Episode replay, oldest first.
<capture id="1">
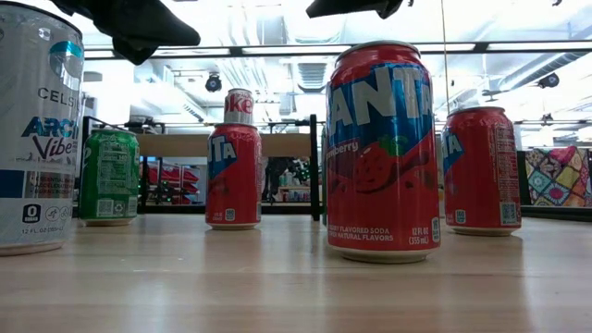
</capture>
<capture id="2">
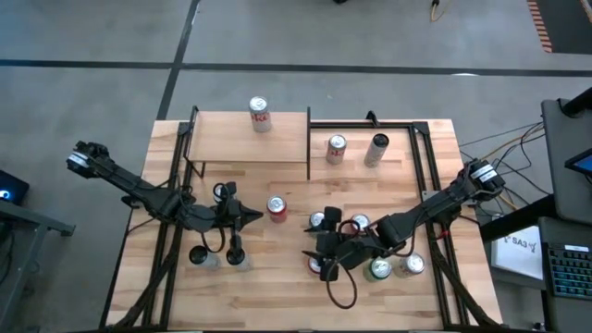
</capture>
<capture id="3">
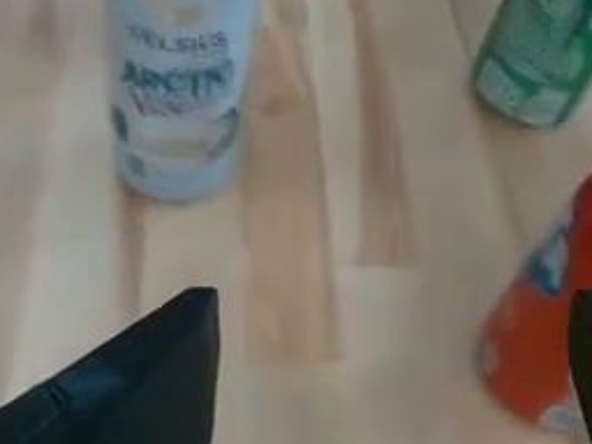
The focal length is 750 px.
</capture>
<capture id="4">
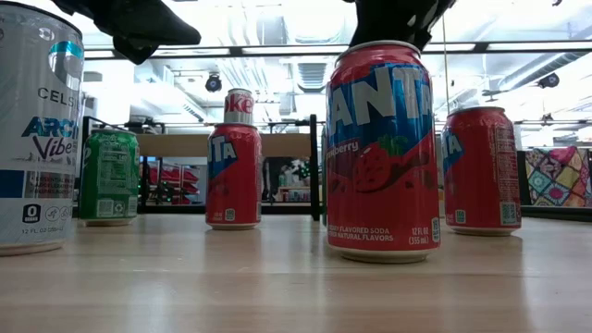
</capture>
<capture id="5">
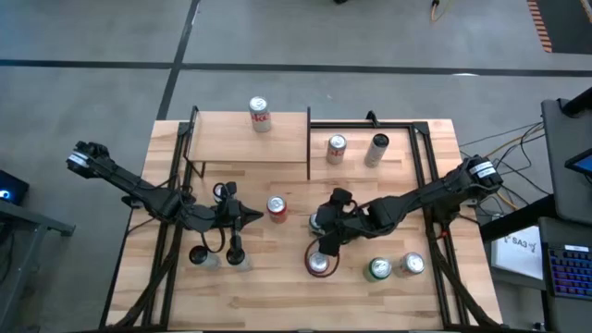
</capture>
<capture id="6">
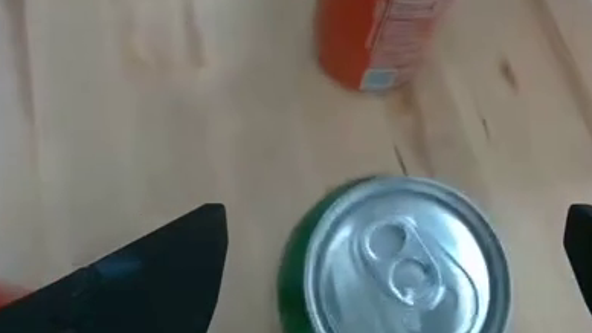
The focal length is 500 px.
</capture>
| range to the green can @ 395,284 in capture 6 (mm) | 122 |
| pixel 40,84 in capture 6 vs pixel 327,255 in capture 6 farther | pixel 40,84 in capture 6 |
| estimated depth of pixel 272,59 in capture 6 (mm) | 281 |
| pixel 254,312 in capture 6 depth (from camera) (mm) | 237 |
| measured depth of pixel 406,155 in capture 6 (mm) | 265 |
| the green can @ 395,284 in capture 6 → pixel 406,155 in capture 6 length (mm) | 151 |
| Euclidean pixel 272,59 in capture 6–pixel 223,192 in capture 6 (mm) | 80 |
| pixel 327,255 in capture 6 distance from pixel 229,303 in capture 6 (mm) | 127 |
